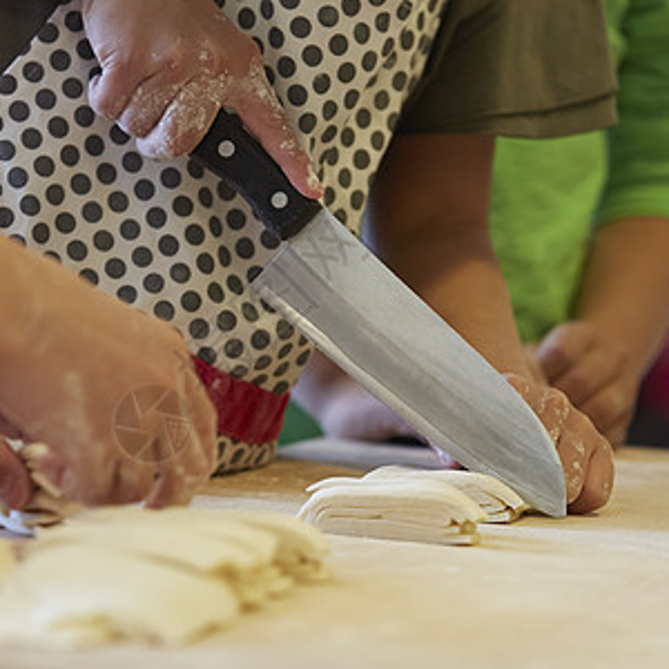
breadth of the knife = 0.05 m.
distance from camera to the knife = 1.23 m.
